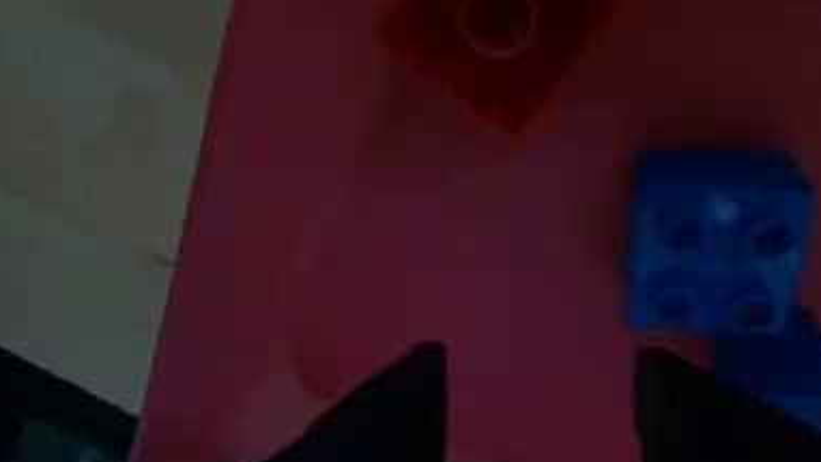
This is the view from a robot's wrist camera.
How much jaw opening does the small blue brick at [721, 200] require?
Answer:
I'd put it at 3.1 centimetres.
camera to the red block distance pls
Answer:
11.7 centimetres from the camera.
